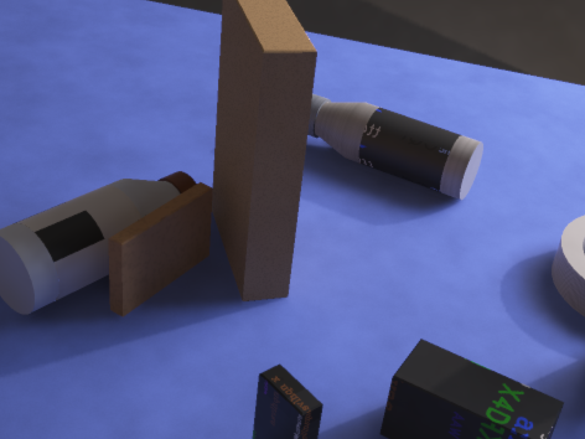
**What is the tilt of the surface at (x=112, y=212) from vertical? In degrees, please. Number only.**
61

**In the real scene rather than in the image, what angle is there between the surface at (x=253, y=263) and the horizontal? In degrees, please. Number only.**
90

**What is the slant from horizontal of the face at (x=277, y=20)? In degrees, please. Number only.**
0

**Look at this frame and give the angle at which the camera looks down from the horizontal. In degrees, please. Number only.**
35

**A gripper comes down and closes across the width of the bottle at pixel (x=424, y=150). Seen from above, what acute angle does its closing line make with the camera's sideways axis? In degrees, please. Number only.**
66

